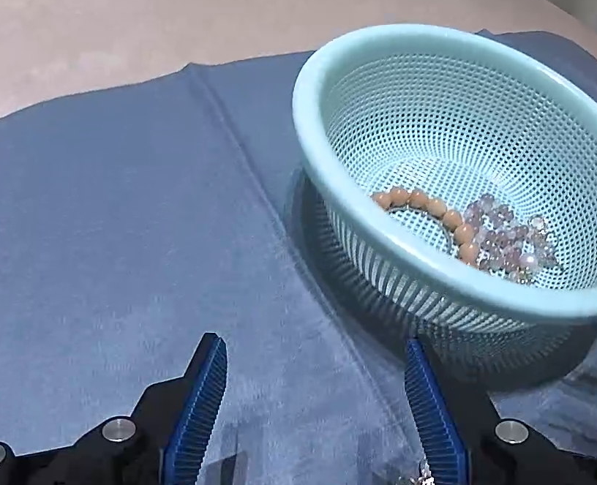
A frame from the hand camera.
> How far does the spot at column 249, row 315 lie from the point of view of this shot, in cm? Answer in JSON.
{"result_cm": 21.2}
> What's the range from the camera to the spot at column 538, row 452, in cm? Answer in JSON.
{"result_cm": 6.6}
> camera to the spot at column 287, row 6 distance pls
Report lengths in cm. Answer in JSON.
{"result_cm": 43.6}
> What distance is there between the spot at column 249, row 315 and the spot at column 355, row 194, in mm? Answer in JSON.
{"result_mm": 83}
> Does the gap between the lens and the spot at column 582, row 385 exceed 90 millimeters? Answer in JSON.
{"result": true}
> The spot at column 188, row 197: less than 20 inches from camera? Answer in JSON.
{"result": true}
